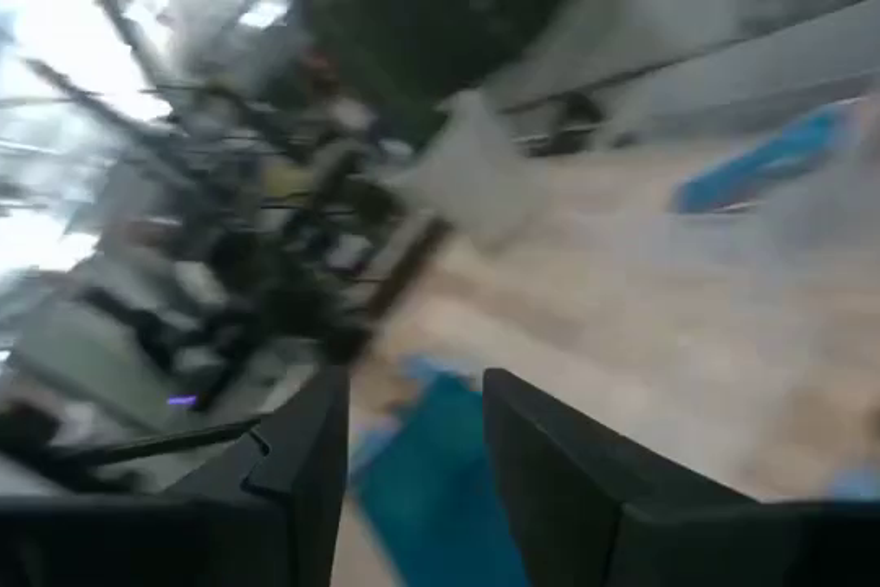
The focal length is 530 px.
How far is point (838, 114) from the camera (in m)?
0.305
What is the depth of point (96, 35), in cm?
264.6
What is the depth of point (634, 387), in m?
0.353
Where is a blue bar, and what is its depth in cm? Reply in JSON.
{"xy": [765, 158], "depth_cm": 33.5}
